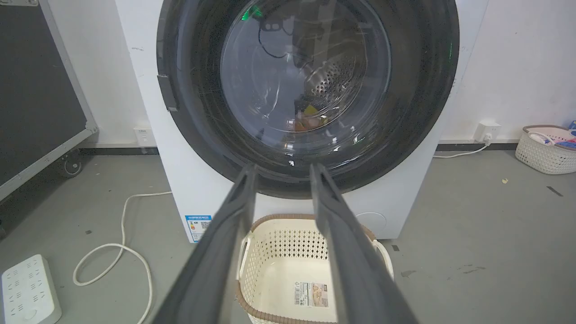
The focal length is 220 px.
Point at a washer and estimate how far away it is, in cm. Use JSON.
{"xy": [289, 83], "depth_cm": 42.9}
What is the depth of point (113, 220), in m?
0.748
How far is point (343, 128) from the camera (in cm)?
46.9
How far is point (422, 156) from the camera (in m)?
0.489
